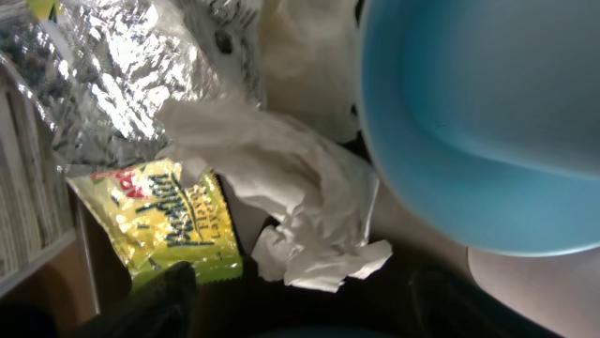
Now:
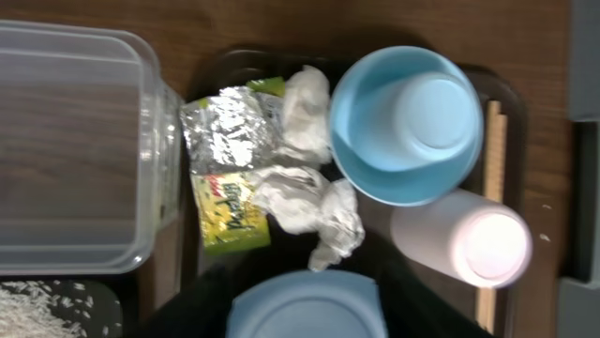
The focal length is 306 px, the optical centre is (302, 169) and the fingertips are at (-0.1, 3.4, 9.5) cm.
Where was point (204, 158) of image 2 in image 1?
[92, 132]
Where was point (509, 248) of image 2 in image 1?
out of view
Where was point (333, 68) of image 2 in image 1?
out of view
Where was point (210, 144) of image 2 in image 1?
[98, 100]
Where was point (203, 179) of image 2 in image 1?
[98, 177]
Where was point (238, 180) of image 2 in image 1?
[173, 169]
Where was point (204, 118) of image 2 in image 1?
[63, 44]
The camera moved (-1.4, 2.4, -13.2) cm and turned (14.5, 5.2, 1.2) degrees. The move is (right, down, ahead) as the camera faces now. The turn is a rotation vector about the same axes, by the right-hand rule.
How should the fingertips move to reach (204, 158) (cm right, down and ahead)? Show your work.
Match in image 1: (92, 132)
Lens distortion: small
Corrected for the turn = (92, 132) rotated by (-14.5, -5.2, -1.2) degrees = (47, 215)
Disparity in x = 47 - 204 = -157 px
Pixels from centre = 47 - 302 = -255 px
Depth = (focal length * move right - pixels from centre * move ahead) / disparity = (306 * (-1.4) - (-255) * (-13.2)) / (-157) = (-428.4 - 3366) / (-157) = -3794.4 / (-157) = 24.2 cm
Right of the camera = (x - centre x) * depth / focal length = (204 - 302) * 24.2 / 306 = -7.8 cm
Down from the camera = (y - centre y) * depth / focal length = (158 - 169) * 24.2 / 306 = -0.9 cm
From the fingertips = (right, down, depth) - fingertips = (-7.8, -0.9, 24.2) - (-0.1, 3.4, 9.5) = (-7.7, -4.3, 14.7) cm
Between the fingers? no
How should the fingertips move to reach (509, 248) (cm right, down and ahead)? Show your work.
Match in image 1: out of view, so can't triangulate
Depth by eye ~ 19.8 cm
Right of the camera ~ 13.6 cm
Down from the camera ~ 5.2 cm
From the fingertips = (right, down, depth) - fingertips = (13.6, 5.2, 19.8) - (-0.1, 3.4, 9.5) = (13.7, 1.8, 10.3) cm
Between the fingers? no
